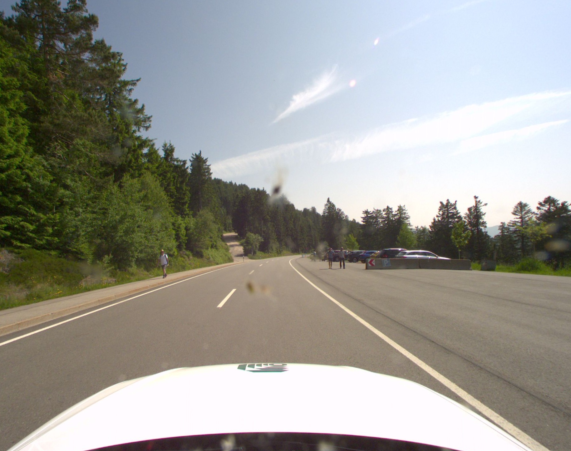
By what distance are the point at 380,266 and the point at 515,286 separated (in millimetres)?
11860

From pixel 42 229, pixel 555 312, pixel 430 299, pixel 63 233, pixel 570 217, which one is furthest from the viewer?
pixel 570 217

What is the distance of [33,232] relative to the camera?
13.7 m

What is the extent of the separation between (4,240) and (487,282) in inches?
844

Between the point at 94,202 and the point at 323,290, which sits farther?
the point at 94,202

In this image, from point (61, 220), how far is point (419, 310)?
16.9 meters

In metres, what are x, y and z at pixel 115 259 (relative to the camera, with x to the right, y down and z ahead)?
(-10.55, 2.05, 17.59)

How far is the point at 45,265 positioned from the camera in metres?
12.6

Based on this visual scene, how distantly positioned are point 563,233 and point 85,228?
9508 cm

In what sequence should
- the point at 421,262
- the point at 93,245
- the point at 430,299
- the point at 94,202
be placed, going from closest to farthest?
the point at 430,299
the point at 93,245
the point at 94,202
the point at 421,262

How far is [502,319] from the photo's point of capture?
669 cm

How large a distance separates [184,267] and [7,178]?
15.8m

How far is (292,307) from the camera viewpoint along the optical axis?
8.03 metres

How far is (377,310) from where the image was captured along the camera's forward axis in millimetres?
7659

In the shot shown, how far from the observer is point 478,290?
36.7 feet

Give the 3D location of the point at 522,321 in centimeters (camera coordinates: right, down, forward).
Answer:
(479, 196, 654)

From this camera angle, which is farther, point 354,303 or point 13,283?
point 13,283

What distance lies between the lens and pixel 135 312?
7467mm

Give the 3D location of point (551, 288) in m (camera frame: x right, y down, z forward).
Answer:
(9.24, 2.24, 11.44)

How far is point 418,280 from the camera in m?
14.6

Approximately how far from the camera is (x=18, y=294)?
992cm

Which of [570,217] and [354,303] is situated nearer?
[354,303]

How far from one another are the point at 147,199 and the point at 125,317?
18301mm
